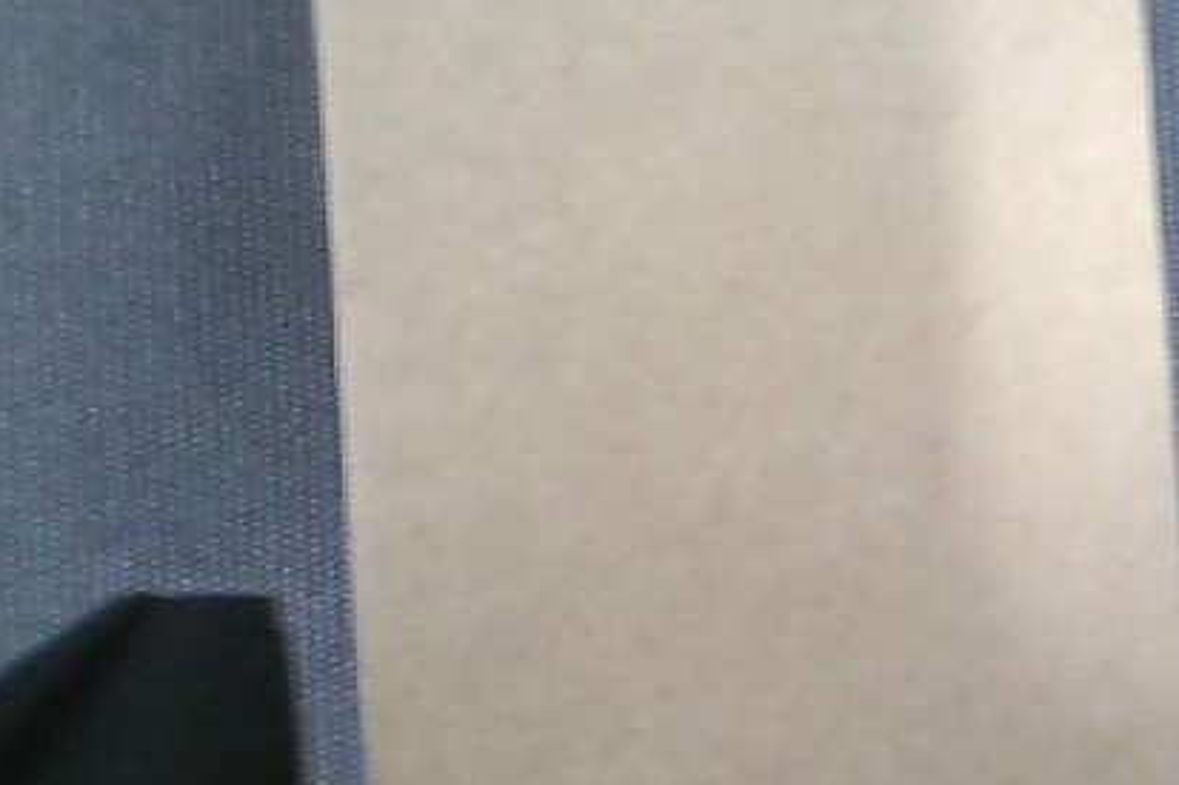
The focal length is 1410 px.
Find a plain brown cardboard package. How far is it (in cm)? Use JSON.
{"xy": [743, 343], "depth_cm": 8.9}
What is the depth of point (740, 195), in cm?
9.0
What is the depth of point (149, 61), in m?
0.24
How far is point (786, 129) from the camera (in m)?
0.09
